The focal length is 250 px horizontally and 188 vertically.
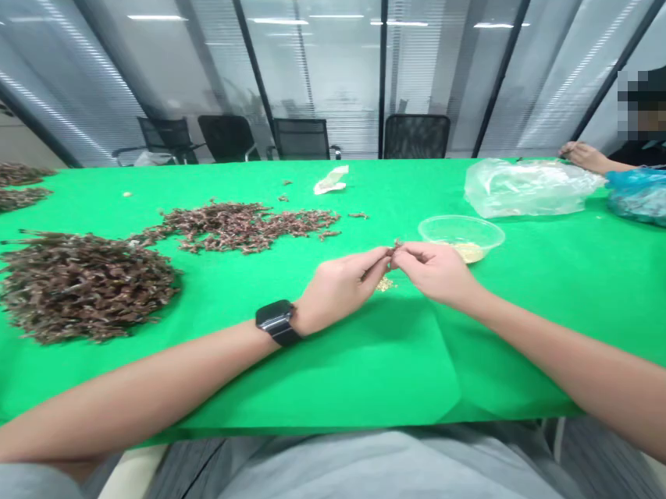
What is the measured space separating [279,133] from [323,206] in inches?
78.71

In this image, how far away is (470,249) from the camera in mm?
421

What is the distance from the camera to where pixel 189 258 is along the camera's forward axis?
49.5 centimetres

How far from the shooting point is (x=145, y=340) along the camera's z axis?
33.3 centimetres

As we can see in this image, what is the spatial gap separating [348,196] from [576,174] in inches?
21.39

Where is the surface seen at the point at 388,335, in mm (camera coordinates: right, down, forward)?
(67, 137, 281)

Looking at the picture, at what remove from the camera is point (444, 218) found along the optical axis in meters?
0.413

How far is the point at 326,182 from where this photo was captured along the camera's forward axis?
770 millimetres

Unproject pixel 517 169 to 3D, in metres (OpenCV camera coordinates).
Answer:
(0.396, -0.229, 0.487)

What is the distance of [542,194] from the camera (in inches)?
19.18

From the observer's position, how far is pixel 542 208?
1.703 ft

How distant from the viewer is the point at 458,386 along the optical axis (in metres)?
0.225

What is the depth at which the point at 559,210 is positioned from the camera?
52.3cm

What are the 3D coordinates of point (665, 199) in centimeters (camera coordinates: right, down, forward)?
(69.4, -14.1, 42.8)
